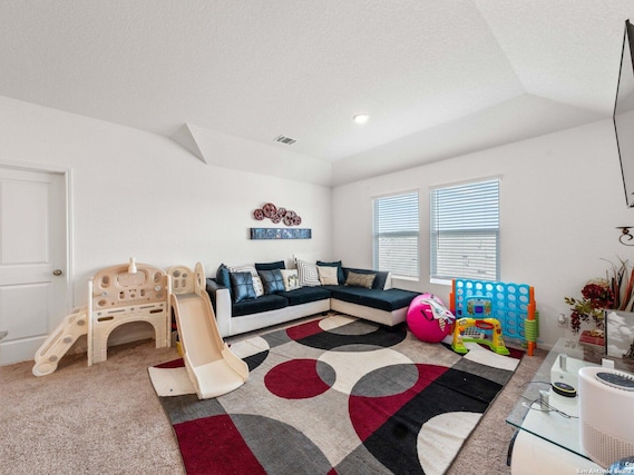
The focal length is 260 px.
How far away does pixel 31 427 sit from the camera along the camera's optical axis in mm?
1747

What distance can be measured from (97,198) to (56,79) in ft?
4.06

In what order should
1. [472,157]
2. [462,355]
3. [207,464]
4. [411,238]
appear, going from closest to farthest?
1. [207,464]
2. [462,355]
3. [472,157]
4. [411,238]

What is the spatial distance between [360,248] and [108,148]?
13.4 feet

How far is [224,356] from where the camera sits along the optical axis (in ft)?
8.53

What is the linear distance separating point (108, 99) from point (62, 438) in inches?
115

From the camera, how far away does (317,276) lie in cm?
465

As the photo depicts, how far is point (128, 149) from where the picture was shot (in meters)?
3.26

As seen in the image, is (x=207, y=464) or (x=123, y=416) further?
(x=123, y=416)

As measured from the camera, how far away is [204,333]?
2818 millimetres

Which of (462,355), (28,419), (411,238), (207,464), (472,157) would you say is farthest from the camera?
(411,238)

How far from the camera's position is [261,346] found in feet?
10.1

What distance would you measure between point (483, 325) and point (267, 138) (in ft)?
11.7

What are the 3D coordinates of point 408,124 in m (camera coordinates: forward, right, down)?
(3.23, 1.13, -1.40)

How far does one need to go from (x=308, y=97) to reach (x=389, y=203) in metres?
2.57

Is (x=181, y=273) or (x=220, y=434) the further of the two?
(x=181, y=273)

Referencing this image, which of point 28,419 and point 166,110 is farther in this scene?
point 166,110

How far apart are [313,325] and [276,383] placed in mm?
1525

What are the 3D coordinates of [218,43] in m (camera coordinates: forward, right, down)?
(1.90, -0.72, -1.42)

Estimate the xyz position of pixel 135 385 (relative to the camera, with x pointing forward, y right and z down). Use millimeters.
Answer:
(2263, -1584, 1294)

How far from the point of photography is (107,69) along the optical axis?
7.17 ft

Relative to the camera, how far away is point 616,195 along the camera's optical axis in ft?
8.44

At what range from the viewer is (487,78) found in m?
2.31
